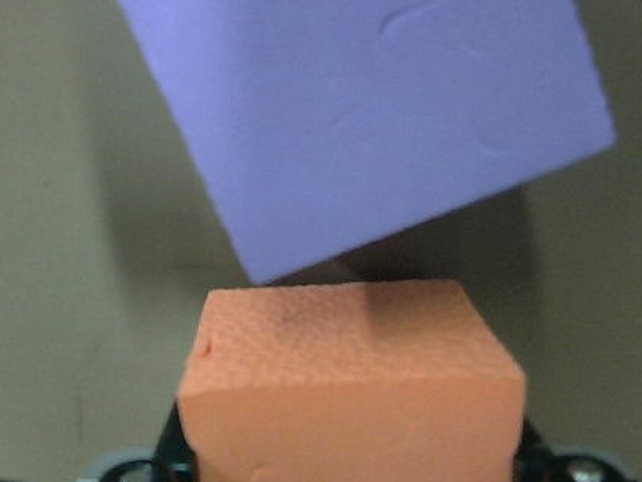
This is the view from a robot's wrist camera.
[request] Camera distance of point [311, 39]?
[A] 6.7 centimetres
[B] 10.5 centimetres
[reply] [B]
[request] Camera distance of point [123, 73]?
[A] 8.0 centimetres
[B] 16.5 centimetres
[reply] [B]
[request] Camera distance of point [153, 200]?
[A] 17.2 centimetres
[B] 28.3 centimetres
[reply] [A]
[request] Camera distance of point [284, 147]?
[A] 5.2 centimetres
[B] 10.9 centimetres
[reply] [B]
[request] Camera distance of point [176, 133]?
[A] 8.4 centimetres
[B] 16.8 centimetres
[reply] [B]
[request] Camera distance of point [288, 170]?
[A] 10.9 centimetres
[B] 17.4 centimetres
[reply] [A]
